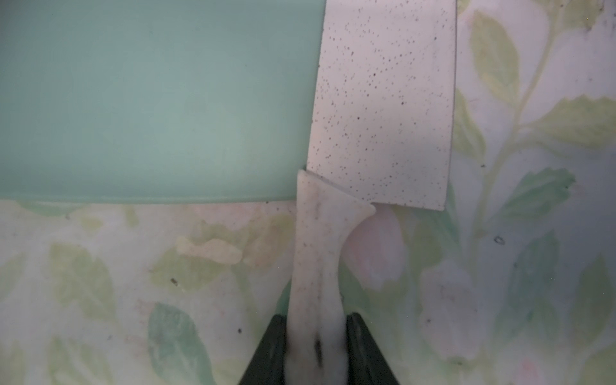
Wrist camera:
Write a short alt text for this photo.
A gripper holds a white cleaver-like knife beside a flat teal object on a leafy floral cloth.

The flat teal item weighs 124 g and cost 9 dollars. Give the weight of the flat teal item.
124 g

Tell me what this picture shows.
Black gripper fingers hold the pale handle of a knife with a speckled white rectangular blade, over a floral surface with a teal item at the upper left.

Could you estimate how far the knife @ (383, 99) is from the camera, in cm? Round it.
11 centimeters

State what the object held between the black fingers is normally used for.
Cutting or chopping food

